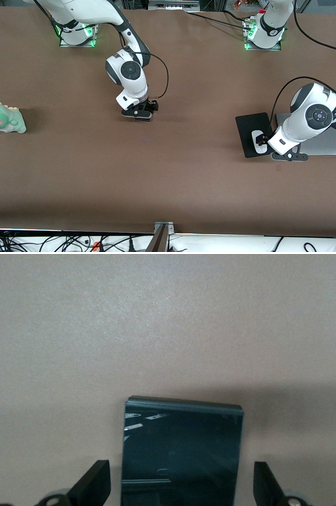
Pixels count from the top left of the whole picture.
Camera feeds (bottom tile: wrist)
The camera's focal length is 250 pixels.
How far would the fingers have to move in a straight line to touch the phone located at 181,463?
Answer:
Around 13 mm.
